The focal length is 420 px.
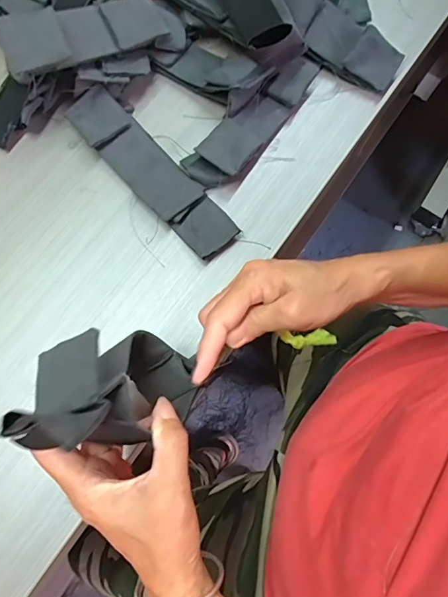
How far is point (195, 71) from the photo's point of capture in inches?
16.22

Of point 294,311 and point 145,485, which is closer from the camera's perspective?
point 145,485

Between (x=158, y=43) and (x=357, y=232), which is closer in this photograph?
(x=158, y=43)

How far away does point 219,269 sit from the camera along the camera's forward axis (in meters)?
0.382

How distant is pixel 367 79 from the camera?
16.20 inches

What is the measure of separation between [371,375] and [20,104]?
405 mm

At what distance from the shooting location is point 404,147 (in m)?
1.186

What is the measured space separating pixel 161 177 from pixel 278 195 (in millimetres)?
111

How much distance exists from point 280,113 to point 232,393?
80.3 centimetres

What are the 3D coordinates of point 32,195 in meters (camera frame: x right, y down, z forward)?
(-0.180, -0.097, 0.394)

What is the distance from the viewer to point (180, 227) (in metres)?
0.383

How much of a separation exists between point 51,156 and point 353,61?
311 millimetres

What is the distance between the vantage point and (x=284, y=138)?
41.2 centimetres

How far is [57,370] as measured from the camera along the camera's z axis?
9.72 inches

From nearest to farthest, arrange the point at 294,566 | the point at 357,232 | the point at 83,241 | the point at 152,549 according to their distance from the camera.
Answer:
the point at 152,549
the point at 294,566
the point at 83,241
the point at 357,232

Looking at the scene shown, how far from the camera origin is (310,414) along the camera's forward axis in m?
0.383

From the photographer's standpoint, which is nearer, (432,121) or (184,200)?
(184,200)

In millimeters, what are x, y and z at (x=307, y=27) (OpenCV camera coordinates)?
(82, -266, 401)

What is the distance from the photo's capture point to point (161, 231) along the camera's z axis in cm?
38.6

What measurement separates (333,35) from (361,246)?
801 mm

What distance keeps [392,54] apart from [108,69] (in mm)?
279

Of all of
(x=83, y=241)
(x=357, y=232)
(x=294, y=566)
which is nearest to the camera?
(x=294, y=566)

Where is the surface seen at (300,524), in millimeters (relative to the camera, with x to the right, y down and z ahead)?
(58, 170, 324)
